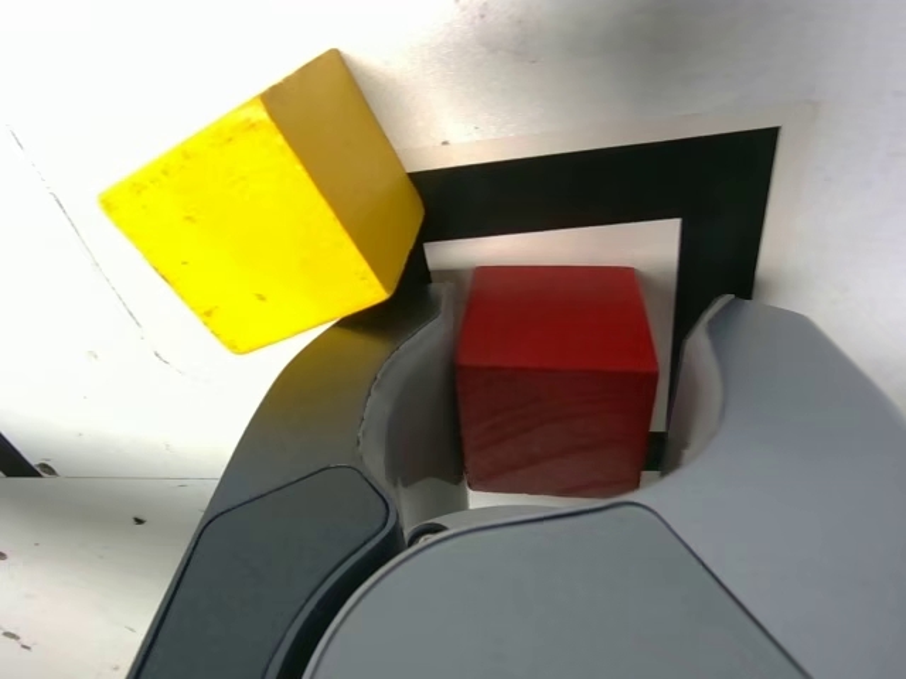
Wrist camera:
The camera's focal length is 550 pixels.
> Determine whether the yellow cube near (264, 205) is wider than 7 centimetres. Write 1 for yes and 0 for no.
0
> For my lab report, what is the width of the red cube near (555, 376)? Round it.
4 centimetres.
